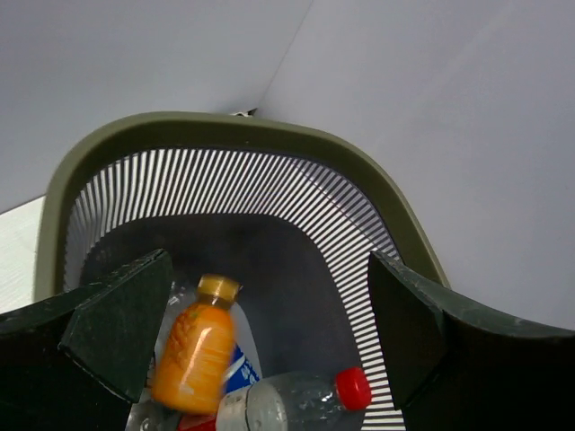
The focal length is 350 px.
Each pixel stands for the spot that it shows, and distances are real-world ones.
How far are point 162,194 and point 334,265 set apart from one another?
0.568ft

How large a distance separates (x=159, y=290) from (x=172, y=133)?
12.6cm

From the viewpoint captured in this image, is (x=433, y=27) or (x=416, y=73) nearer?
(x=433, y=27)

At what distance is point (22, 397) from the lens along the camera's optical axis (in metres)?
0.07

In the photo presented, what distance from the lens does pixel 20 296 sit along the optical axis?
393mm

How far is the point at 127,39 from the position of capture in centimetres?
37.1

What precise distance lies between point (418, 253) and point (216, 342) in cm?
17.5

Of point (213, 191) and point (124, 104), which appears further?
point (124, 104)

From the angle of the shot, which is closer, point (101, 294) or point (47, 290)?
point (101, 294)

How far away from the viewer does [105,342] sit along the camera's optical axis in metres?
0.09

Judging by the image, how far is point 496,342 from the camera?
60mm

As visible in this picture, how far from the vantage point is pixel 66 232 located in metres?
0.17

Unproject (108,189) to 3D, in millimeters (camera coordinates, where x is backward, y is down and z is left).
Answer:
(-218, -19, 107)

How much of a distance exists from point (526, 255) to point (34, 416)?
2.303 feet

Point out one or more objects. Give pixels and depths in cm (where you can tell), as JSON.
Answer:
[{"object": "orange bottle", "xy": [195, 356]}, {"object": "bin", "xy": [269, 131], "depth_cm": 25.8}]

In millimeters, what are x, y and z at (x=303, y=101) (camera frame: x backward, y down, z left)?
(-700, -232, -45)

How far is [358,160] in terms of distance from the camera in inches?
11.36

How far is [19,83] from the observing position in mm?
318
